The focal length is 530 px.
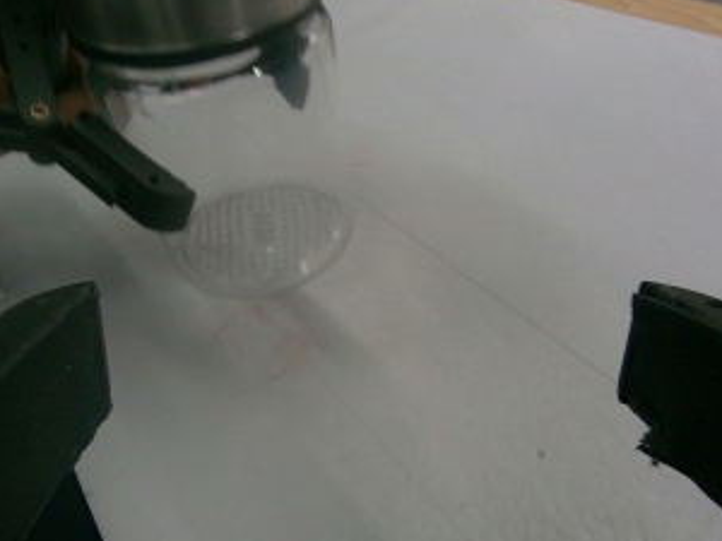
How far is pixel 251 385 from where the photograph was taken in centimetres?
23.9

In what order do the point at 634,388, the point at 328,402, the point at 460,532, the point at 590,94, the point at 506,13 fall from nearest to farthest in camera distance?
1. the point at 634,388
2. the point at 460,532
3. the point at 328,402
4. the point at 590,94
5. the point at 506,13

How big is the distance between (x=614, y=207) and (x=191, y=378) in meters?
0.242

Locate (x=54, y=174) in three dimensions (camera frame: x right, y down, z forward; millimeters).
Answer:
(-225, -71, 364)

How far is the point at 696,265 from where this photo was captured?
26.8 centimetres

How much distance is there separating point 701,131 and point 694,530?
0.810 ft

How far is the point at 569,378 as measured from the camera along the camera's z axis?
0.761ft

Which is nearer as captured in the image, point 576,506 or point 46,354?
point 46,354

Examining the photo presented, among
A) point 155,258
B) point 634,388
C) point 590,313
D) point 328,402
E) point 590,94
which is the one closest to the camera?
point 634,388

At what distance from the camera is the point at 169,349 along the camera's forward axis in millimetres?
255

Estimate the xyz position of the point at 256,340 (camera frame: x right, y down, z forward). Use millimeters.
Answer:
(-52, 35, 255)

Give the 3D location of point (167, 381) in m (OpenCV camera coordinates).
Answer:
(-0.093, 0.053, 0.243)

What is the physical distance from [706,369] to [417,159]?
0.909ft

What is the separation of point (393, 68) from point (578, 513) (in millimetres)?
342

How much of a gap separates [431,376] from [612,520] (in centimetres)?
8.3

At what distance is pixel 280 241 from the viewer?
0.301 metres

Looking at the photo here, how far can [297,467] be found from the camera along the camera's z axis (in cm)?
21.3

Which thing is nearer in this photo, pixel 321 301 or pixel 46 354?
pixel 46 354

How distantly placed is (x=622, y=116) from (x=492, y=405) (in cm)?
23.3

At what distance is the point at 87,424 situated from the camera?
78 millimetres

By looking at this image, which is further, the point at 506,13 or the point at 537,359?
the point at 506,13

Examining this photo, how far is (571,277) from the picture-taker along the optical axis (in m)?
0.269

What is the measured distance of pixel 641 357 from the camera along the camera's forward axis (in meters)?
0.092
